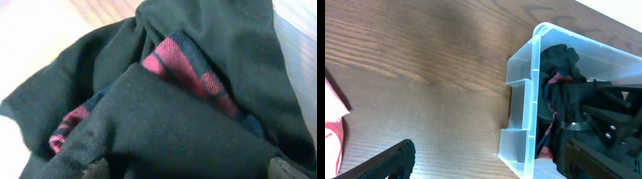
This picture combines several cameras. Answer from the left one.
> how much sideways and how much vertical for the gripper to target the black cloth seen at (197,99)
Right 0 inches and up 1 inch.
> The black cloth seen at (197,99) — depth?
4 inches.
